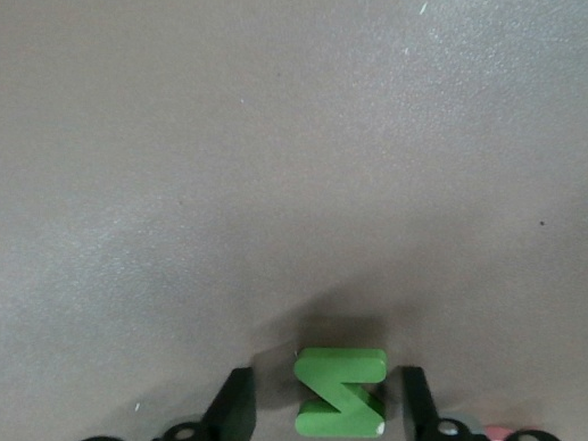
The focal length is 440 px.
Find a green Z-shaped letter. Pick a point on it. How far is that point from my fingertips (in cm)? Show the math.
Where the fingertips would meet: at (327, 388), depth ≈ 16.4 cm
Green Z-shaped letter: at (347, 413), depth ≈ 15.3 cm
Forward = object depth - fingertip depth = 15.3 - 16.4 = -1.1 cm
Right of the fingertips ≈ 0.8 cm
Down from the fingertips ≈ 0.5 cm
Distance = √(forward² + right² + down²) = √((-1.1)² + 0.8² + 0.5²) = 1.4 cm
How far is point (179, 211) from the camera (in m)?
0.154
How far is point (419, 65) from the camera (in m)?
0.144
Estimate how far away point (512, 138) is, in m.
0.146
